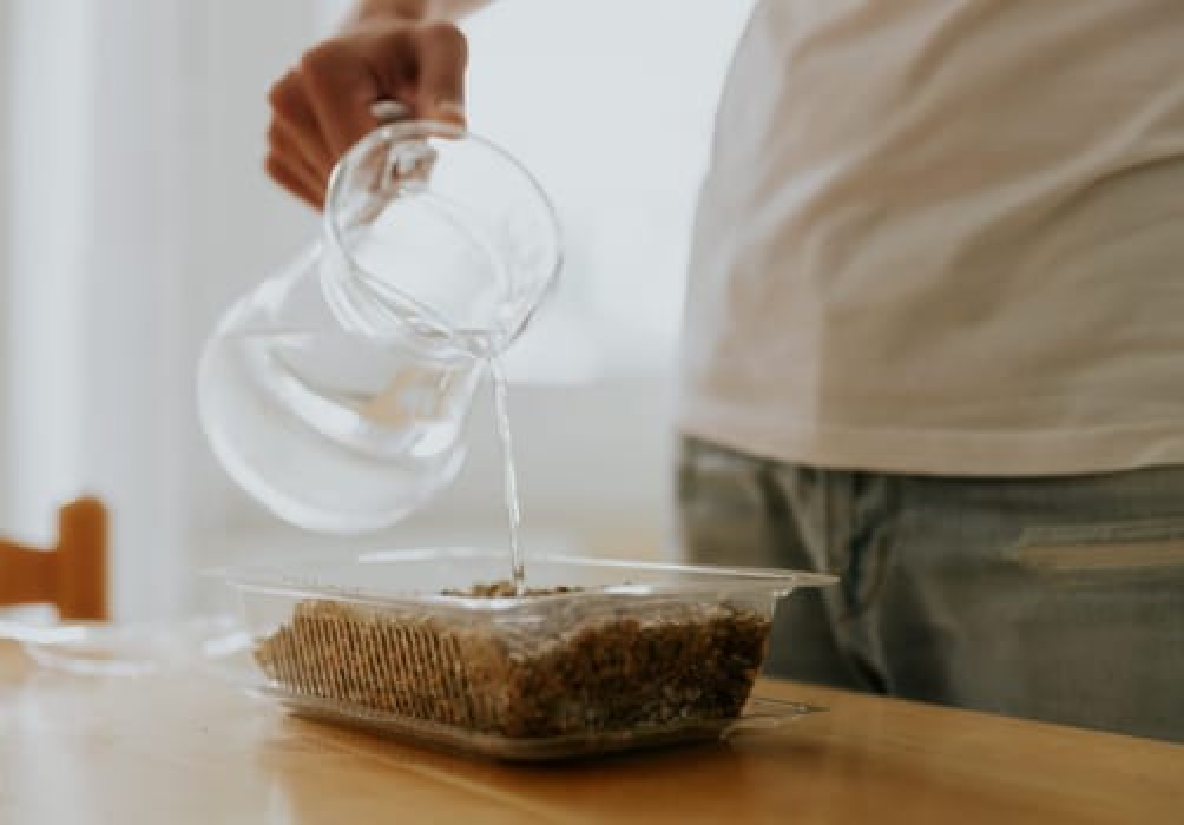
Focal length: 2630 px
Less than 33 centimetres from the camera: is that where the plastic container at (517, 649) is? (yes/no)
No.
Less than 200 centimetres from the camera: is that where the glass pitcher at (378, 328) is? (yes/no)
Yes.
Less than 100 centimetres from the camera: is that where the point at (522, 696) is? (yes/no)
Yes.
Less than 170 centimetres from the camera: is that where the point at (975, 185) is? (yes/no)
Yes.
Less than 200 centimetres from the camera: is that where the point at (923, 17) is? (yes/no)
Yes.
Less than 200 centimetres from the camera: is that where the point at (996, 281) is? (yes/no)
Yes.
